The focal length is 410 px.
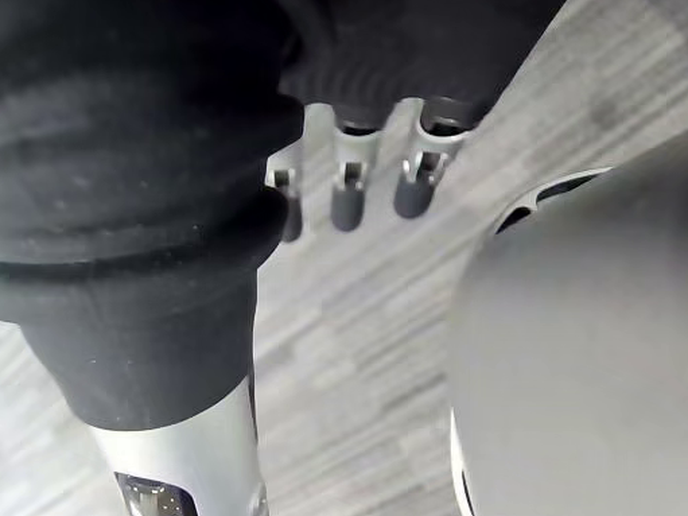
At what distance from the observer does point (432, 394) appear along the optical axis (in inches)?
24.35

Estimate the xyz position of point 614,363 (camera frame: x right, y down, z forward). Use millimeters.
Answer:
(64, 25, 102)

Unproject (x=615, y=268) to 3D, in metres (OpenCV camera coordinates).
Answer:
(0.067, 0.003, 0.106)

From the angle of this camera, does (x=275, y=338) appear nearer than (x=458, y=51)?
No

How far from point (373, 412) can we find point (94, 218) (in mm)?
643

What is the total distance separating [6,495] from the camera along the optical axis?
2.987 feet

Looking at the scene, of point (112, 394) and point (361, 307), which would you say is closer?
point (112, 394)

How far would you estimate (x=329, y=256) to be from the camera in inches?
27.35

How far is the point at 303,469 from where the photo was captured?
0.67m

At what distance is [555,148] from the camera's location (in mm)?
588

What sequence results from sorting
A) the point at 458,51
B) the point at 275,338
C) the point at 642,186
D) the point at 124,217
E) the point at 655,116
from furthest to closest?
the point at 275,338
the point at 655,116
the point at 642,186
the point at 458,51
the point at 124,217

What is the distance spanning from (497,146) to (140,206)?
0.63 metres

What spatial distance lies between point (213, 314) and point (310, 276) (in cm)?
62.8

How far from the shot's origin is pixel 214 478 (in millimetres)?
95

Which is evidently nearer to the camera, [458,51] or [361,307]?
[458,51]

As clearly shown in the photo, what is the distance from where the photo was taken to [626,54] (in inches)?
21.71

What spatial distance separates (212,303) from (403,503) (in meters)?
0.66

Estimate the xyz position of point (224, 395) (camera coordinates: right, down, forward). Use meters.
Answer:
(-0.027, 0.031, 0.090)

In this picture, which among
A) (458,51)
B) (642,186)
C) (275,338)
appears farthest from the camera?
(275,338)

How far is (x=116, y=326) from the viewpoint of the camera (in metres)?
0.07

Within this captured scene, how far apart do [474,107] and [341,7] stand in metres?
0.07

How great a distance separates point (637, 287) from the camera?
10.1 centimetres

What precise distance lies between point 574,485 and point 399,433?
561 millimetres
